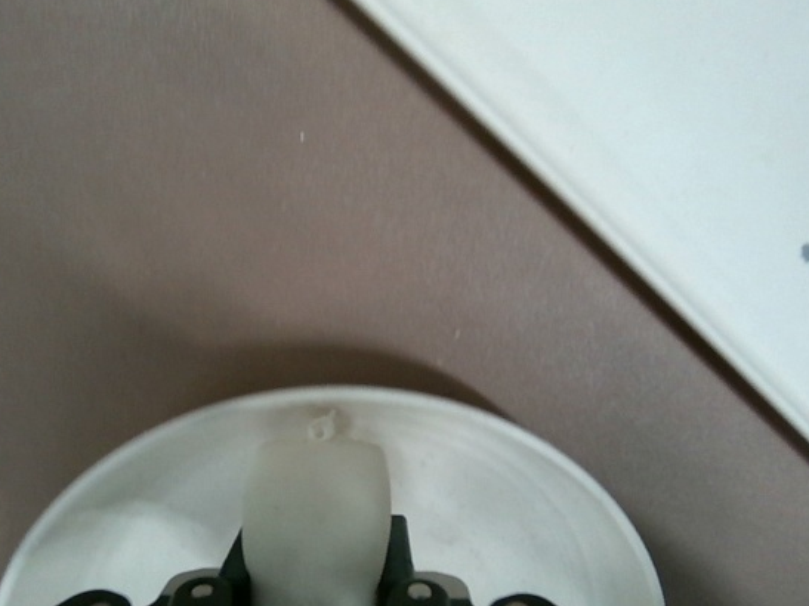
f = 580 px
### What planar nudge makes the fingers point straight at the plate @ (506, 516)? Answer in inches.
Move the gripper 2.2 inches to the right and 0.4 inches up.

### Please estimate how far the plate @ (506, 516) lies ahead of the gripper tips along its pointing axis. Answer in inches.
Something like 0.5 inches.

